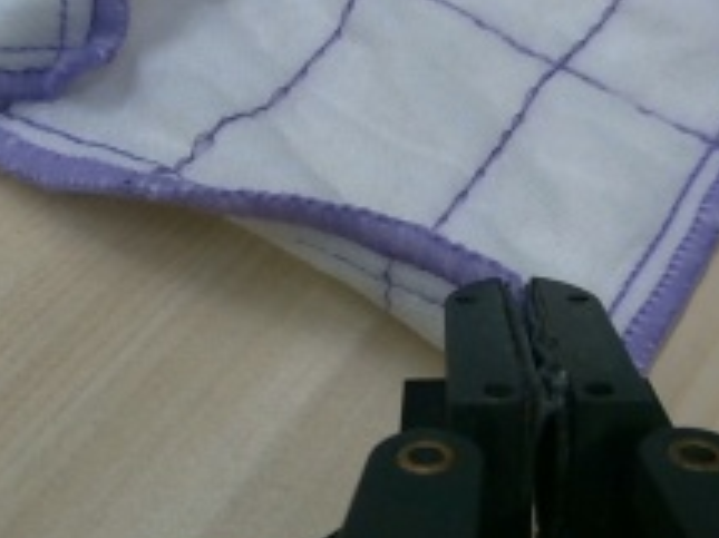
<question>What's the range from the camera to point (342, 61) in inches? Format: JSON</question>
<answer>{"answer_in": 6.2}</answer>
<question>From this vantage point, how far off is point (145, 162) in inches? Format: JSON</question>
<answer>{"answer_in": 5.7}</answer>
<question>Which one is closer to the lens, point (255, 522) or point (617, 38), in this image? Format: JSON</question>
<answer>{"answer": "point (255, 522)"}</answer>
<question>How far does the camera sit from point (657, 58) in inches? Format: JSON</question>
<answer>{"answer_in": 6.0}</answer>
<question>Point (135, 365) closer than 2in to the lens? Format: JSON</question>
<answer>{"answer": false}</answer>
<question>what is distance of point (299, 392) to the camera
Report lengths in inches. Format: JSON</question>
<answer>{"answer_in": 4.8}</answer>
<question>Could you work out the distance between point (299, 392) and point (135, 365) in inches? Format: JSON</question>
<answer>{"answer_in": 1.1}</answer>
